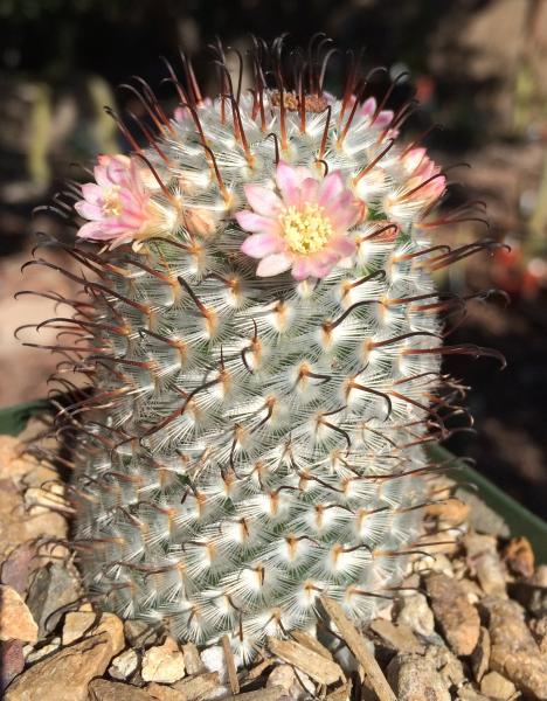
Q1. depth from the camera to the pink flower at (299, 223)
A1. 16.3 cm

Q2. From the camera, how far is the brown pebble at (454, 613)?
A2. 20.7 cm

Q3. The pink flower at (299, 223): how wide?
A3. 1.7 cm

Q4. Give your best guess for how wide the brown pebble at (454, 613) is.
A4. 0.7 cm

